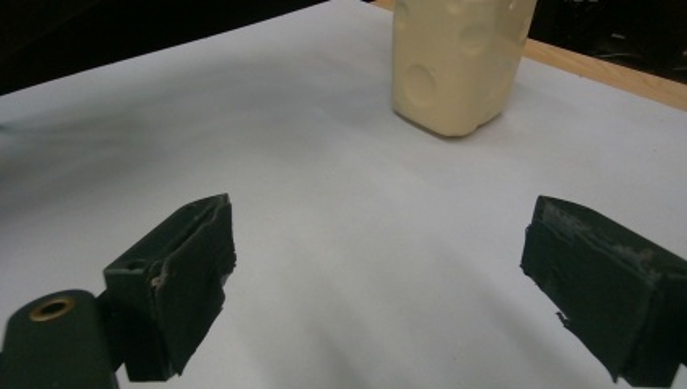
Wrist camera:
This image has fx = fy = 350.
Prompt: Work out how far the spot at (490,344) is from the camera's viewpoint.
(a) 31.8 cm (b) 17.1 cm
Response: (b)

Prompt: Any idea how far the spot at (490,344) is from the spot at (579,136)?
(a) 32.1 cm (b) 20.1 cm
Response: (b)

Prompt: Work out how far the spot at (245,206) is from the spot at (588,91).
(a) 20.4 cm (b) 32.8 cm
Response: (b)

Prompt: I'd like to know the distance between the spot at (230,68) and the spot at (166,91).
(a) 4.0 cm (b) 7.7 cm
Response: (b)

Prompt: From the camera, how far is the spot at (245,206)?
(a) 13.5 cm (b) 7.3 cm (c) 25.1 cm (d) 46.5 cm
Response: (c)

